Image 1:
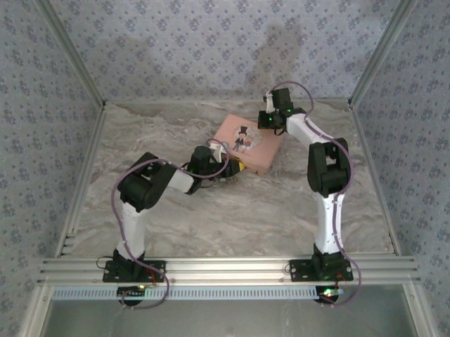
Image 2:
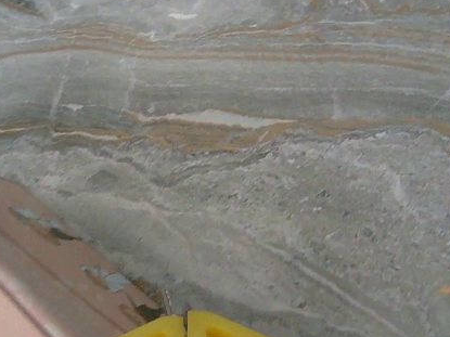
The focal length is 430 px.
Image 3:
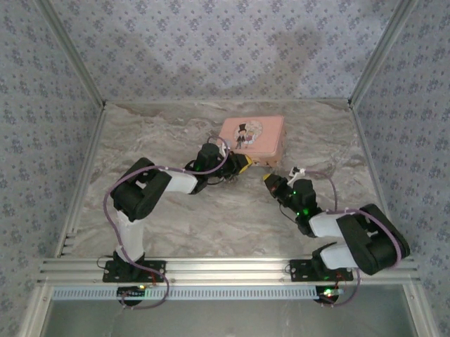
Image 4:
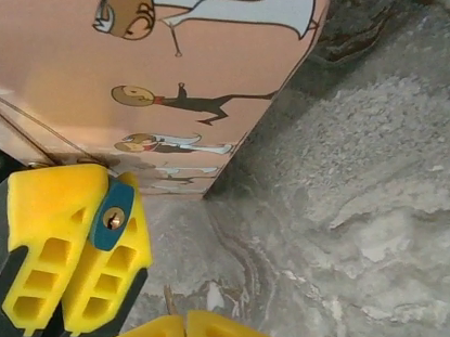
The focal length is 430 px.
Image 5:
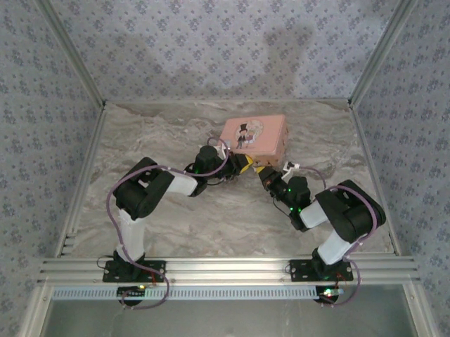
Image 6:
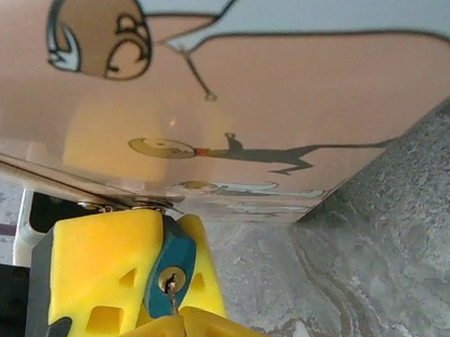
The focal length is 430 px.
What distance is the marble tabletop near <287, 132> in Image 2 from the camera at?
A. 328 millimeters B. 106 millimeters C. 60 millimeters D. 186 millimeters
D
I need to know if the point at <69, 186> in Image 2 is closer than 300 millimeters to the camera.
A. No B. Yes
B
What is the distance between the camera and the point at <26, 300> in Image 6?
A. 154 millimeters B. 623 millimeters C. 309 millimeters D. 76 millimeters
A
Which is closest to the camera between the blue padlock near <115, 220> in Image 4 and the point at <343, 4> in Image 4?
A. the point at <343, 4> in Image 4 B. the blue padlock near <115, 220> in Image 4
B
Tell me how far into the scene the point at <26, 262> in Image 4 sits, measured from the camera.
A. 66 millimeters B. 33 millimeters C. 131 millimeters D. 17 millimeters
C
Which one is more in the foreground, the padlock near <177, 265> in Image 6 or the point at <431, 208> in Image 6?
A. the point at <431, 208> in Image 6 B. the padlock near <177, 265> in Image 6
B
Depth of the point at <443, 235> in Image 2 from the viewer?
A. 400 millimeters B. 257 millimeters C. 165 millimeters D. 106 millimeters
C
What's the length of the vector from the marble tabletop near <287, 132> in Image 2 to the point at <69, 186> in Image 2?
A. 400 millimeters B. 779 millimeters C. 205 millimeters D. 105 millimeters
D
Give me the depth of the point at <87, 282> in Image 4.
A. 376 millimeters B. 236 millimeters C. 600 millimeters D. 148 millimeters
D
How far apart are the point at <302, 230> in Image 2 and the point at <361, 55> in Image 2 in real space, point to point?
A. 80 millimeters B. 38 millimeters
A
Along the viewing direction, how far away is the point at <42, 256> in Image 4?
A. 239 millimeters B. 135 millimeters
B
